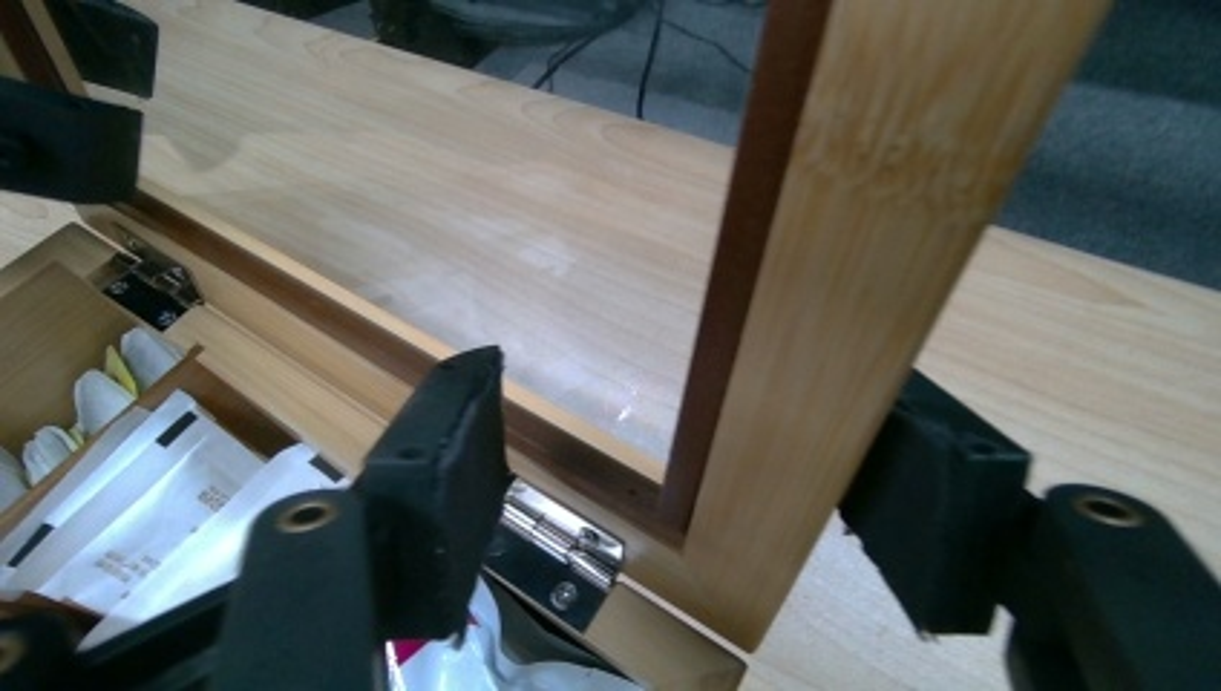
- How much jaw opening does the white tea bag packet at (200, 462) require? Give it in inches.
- It measures about 0.8 in.
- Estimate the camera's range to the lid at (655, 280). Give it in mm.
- I'd say 253 mm.
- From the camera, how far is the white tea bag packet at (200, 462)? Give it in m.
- 0.157 m or so.
